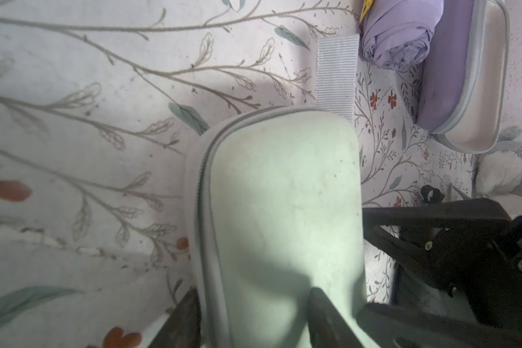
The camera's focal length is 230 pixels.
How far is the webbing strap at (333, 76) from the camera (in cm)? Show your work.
True span ~ 2.4 cm
Edges: (316, 75), (356, 78)
Apparent span = sqrt((356 - 316)**2 + (78 - 75)**2) = 40 px
Depth = focal length * true span / apparent span = 230 * 2.4 / 40 = 13.8 cm
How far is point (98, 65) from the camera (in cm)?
8.1
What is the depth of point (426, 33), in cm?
15.4
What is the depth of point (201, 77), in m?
0.102
